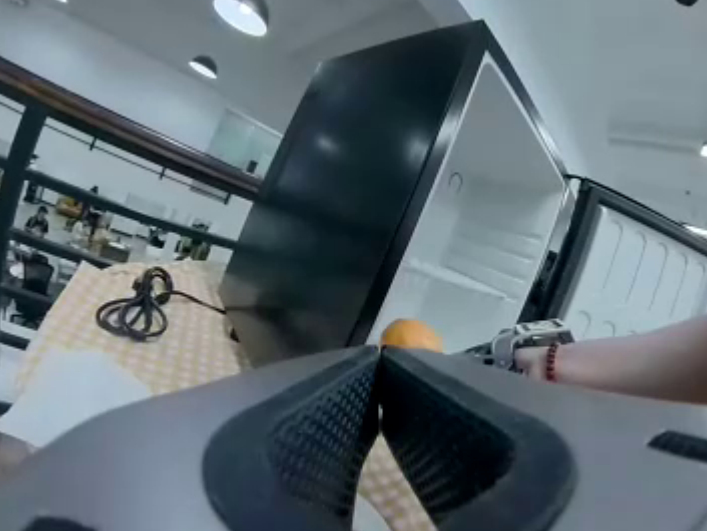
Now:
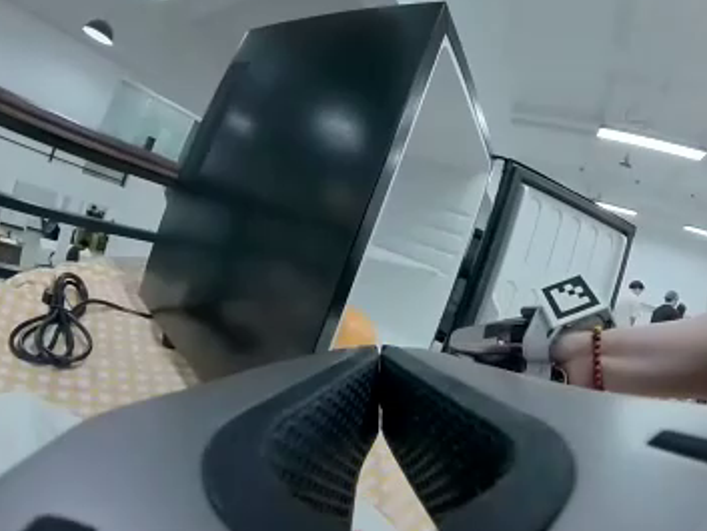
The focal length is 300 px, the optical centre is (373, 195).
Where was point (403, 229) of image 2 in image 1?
[471, 251]
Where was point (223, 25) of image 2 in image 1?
[315, 58]
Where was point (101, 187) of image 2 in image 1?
[206, 203]
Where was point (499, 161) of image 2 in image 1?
[574, 181]
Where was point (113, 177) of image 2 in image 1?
[217, 195]
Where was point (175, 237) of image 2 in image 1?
[252, 245]
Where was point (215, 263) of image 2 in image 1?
[281, 267]
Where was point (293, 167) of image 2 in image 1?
[349, 182]
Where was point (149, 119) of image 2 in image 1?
[252, 144]
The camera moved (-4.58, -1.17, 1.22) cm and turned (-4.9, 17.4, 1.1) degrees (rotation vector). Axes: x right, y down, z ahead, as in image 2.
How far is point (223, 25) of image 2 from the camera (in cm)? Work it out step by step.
In image 1: (315, 58)
Lens distortion: too large to triangulate
Depth ≈ 363.9 cm
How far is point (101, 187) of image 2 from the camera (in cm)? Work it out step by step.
In image 1: (206, 203)
Lens distortion: too large to triangulate
Depth ≈ 411.0 cm
